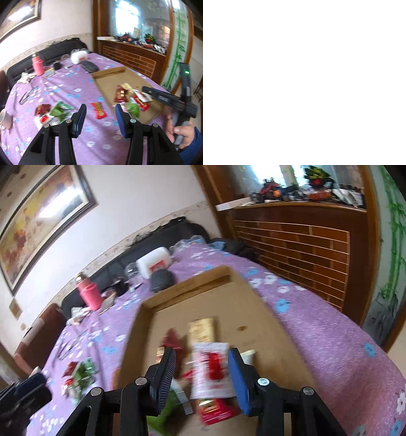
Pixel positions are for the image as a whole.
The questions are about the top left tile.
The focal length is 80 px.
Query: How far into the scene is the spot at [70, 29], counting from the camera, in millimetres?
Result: 1291 mm
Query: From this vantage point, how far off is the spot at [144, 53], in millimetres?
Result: 778 mm
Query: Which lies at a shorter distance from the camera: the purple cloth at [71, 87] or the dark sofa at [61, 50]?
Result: The purple cloth
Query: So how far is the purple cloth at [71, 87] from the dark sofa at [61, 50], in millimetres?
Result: 1287 mm
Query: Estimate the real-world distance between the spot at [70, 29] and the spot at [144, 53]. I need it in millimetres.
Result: 1534 mm
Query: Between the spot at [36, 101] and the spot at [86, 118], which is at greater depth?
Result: The spot at [36, 101]
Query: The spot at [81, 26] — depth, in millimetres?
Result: 1375 mm
